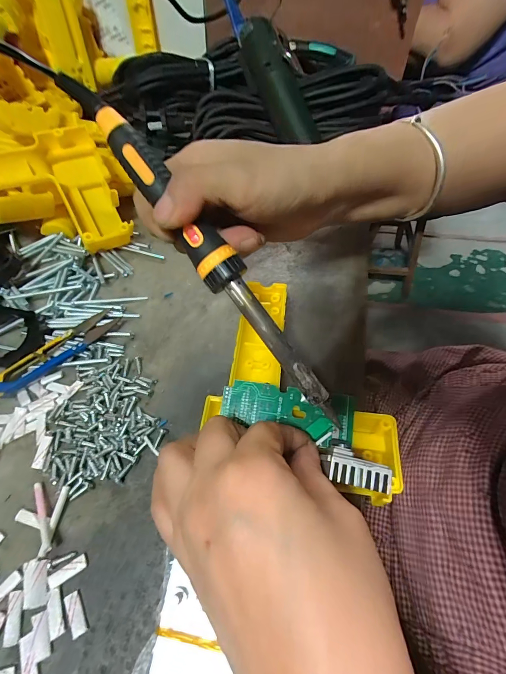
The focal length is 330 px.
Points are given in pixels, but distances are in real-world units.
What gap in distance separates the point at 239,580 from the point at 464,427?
29.0 centimetres

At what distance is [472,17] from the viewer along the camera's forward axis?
0.681 meters

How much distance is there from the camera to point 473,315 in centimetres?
134.9

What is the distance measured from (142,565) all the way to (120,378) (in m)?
0.122

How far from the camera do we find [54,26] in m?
0.405

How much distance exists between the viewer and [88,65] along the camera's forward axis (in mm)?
443

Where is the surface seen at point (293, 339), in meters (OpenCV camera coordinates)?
(0.033, 0.003, 0.268)

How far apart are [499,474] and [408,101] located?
0.446 metres

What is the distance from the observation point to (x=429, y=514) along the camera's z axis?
285 millimetres

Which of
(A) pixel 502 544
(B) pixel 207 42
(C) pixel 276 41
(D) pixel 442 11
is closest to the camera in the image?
(A) pixel 502 544

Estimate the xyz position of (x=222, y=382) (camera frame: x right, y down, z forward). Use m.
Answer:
(-0.024, 0.035, 0.248)

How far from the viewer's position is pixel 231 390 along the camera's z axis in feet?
0.678

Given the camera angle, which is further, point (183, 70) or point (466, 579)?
point (183, 70)

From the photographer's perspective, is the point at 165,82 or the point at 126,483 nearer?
the point at 126,483

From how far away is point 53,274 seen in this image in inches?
11.94

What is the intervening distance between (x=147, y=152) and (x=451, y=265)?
1.649m

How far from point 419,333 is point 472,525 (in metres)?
1.138

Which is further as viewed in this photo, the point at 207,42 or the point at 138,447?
the point at 207,42

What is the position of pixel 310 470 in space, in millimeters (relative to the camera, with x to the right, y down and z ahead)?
(28, 65, 160)

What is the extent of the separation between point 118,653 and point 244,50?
522 millimetres

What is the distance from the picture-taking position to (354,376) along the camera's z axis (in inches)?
9.94

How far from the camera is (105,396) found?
9.18 inches

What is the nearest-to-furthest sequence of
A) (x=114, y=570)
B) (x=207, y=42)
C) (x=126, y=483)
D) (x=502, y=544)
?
(x=114, y=570) → (x=126, y=483) → (x=502, y=544) → (x=207, y=42)
